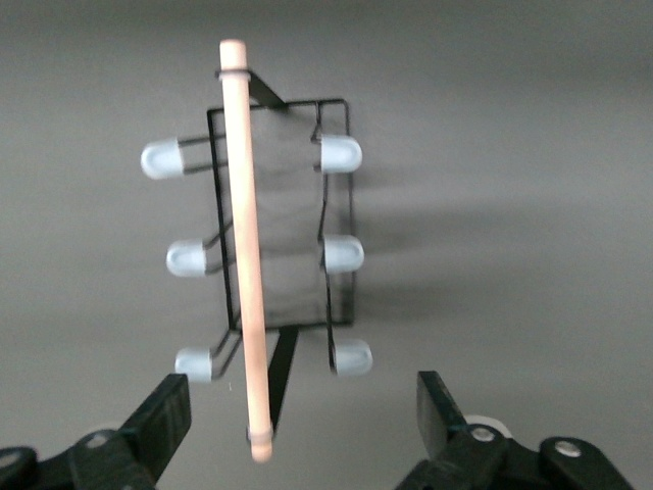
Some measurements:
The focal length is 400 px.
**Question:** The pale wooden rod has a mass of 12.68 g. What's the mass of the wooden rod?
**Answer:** 12.68 g

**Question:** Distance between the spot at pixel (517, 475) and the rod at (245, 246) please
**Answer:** 168 mm

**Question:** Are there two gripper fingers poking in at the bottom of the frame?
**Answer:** Yes, one on each side

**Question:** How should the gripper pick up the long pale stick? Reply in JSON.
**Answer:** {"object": "pale wooden rod", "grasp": "close across its thin width near the middle", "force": "gentle", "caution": "avoid catching the wire frame"}

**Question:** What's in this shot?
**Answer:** A black wire rack with six white-tipped prongs and a pale wooden rod lying along it, on a plain grey surface with black gripper parts at the bottom corners.

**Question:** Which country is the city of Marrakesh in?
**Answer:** Morocco

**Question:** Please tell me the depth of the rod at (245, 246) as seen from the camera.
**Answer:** 224 mm

